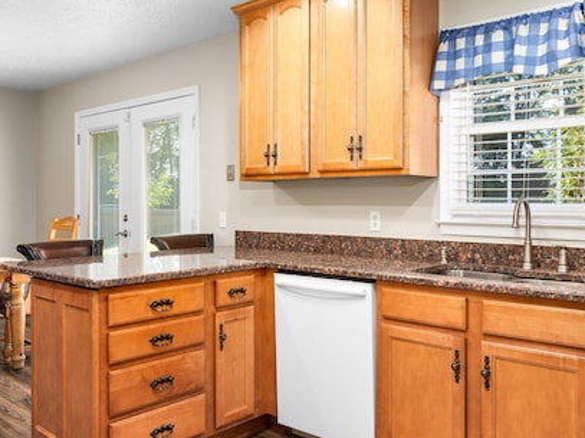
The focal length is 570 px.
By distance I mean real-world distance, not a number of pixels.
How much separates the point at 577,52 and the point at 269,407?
2236 millimetres

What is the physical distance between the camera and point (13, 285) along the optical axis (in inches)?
162

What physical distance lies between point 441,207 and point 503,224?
0.34 m

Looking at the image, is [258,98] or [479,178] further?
[258,98]

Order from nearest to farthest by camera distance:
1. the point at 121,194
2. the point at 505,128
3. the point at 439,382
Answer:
the point at 439,382 → the point at 505,128 → the point at 121,194

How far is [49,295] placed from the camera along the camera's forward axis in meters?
2.45

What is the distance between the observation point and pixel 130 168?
16.1ft

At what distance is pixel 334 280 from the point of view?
2.62m

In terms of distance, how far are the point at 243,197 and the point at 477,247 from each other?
5.76 ft

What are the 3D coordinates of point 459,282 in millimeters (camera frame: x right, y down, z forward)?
(655, 247, 2198)

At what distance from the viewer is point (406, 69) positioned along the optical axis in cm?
274

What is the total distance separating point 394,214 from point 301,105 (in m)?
0.80

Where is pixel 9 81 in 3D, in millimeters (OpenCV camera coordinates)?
(-2748, -1346, 5605)

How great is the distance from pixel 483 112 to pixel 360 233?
96 cm

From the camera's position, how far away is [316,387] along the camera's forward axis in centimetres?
270

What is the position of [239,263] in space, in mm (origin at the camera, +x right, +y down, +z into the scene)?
(-258, 218, 2802)

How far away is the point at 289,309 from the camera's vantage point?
110 inches

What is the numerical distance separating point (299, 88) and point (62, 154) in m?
3.55

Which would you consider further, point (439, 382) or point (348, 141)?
point (348, 141)

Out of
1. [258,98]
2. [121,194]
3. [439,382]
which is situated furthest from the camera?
[121,194]

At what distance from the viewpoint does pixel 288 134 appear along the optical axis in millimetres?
3216

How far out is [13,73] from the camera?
17.3ft
